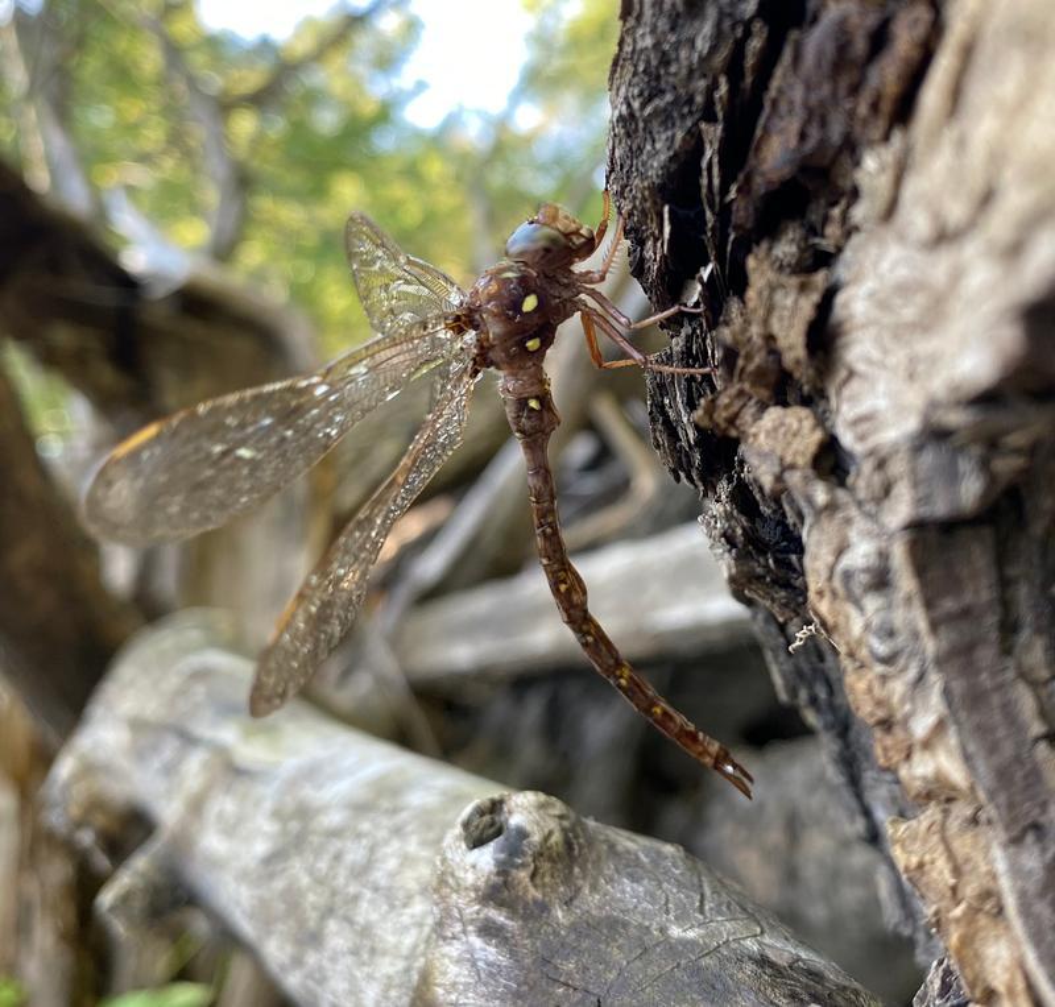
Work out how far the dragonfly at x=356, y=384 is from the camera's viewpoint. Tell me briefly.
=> 13.8 cm or so.
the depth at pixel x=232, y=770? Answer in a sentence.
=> It's about 15.6 cm away.
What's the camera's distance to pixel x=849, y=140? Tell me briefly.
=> Somewhere near 8.1 cm.
